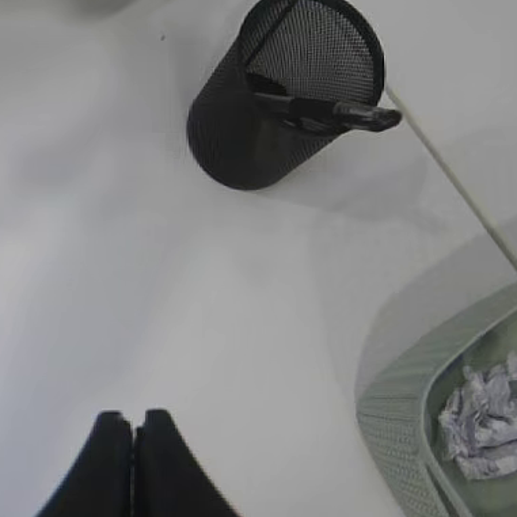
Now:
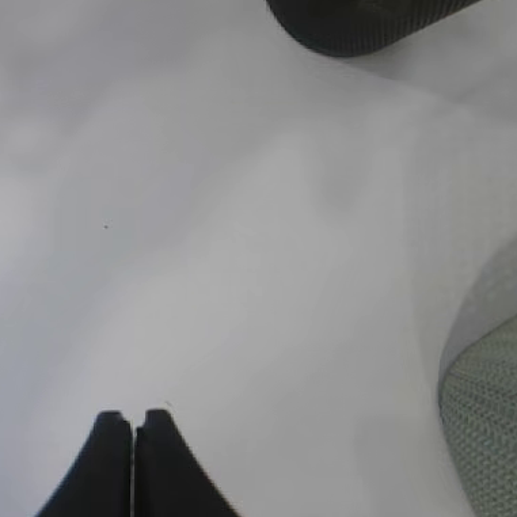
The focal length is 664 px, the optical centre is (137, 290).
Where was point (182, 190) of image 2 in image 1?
[155, 284]
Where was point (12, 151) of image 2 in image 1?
[38, 265]
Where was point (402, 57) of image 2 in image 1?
[293, 188]
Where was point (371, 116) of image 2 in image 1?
[277, 226]
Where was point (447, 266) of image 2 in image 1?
[346, 324]
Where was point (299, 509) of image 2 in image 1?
[265, 514]
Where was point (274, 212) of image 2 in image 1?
[220, 294]
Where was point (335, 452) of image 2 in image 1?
[287, 467]
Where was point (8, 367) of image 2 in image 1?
[42, 416]
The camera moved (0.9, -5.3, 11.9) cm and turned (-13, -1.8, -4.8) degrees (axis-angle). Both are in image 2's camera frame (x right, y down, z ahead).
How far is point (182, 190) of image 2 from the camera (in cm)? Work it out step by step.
Same point in image 1: (155, 284)
Lens distortion: small
Corrected for the turn = (155, 284) rotated by (13, 1.8, 4.8) degrees = (184, 133)
Shift in y = 133 - 190 = -57 px
Pixels from centre = 133 - 290 = -157 px
Depth = (focal length · move down - pixels from centre · move ahead) / shift = (664 · (-5.3) - (-157) · 11.9) / (-57) = (-3519.2 - (-1868.3)) / (-57) = -1650.9 / (-57) = 29.0 cm
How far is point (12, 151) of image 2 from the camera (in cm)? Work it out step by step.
Same point in image 1: (38, 265)
Lens distortion: small
Corrected for the turn = (38, 265) rotated by (13, 1.8, 4.8) degrees = (65, 103)
Shift in x = 65 - 12 = 53 px
Pixels from centre = 65 - 137 = -72 px
Depth = (focal length · move right - pixels from centre · move ahead) / shift = (664 · 0.9 - (-72) · 11.9) / 53 = (597.6 - (-856.8)) / 53 = 1454.4 / 53 = 27.4 cm
